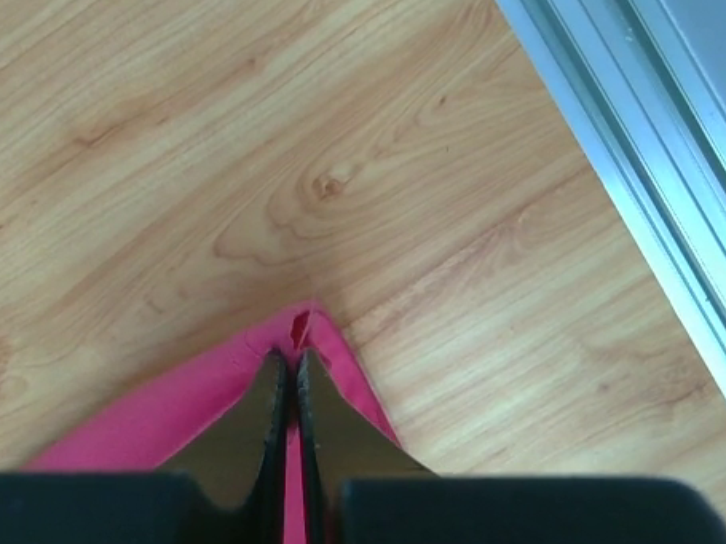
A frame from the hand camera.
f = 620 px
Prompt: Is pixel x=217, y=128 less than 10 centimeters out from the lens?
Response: no

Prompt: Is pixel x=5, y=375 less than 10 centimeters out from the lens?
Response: no

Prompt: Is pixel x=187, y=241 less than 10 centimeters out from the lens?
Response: no

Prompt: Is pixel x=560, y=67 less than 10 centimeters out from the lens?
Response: no

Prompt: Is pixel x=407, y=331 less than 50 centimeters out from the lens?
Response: yes

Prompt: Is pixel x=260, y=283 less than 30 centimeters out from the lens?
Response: yes

